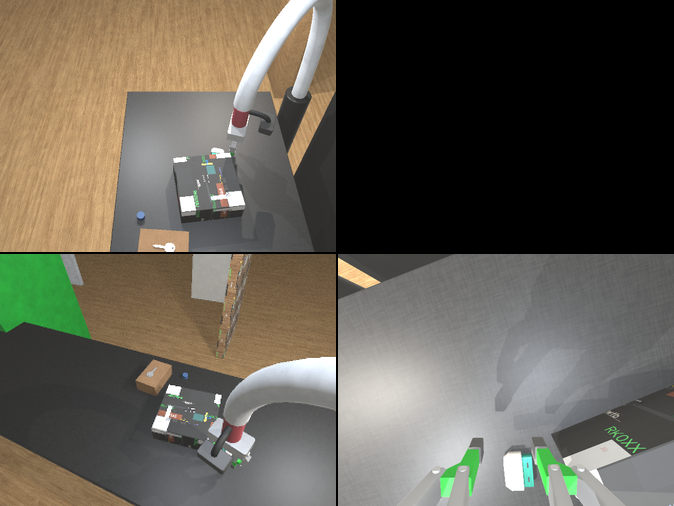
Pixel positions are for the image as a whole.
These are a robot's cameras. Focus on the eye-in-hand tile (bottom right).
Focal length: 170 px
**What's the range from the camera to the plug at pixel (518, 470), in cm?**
Roughly 16.4cm from the viewpoint.

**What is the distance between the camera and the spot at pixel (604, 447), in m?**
That's 0.119m.

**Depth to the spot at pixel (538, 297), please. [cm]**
15.3cm, roughly.

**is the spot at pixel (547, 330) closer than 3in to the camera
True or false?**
False.

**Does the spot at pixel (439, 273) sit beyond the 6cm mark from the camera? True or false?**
True.

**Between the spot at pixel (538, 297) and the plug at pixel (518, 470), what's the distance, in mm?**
Roughly 168mm.

